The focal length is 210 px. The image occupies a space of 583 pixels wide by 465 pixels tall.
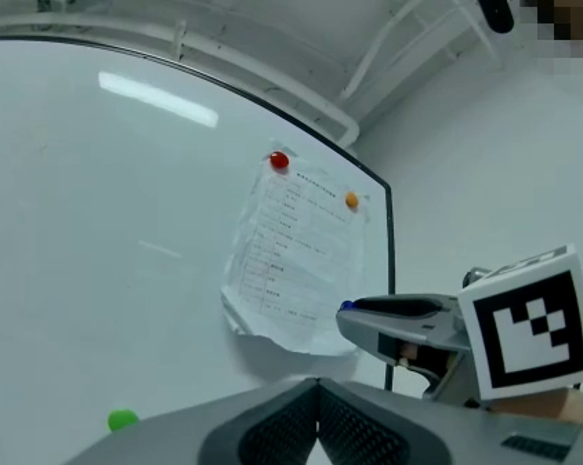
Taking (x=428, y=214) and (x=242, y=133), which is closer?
(x=242, y=133)

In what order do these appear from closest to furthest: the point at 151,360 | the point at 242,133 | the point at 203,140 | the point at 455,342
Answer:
the point at 455,342 < the point at 151,360 < the point at 203,140 < the point at 242,133

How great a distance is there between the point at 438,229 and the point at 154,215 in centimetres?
125.0

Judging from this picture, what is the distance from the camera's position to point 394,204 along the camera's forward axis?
137.3 centimetres

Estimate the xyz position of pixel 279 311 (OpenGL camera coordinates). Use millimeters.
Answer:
(-14, -88, -223)

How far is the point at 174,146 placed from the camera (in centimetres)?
25.1

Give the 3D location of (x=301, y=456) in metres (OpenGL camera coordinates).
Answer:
(0.002, -0.110, -0.067)

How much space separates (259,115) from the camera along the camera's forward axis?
0.35m

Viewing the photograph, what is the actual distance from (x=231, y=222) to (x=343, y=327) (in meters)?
0.17

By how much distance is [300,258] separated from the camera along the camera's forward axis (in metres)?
0.27

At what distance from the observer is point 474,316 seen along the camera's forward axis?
7.6 cm

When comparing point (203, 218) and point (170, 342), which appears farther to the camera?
point (203, 218)

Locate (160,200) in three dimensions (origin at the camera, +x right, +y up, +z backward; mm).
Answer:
(-143, 39, -217)

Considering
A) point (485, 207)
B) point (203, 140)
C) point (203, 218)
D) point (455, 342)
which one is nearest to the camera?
point (455, 342)

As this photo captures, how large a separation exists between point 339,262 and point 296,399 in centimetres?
24.0

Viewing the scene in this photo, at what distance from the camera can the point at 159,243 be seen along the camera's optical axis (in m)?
0.20

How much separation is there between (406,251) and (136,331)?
1294 millimetres

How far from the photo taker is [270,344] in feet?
0.69

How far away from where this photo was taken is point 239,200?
26.5cm

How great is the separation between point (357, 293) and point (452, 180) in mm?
1203

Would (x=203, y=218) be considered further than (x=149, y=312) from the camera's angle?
Yes

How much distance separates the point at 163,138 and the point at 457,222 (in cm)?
123.6

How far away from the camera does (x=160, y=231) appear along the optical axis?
205 mm
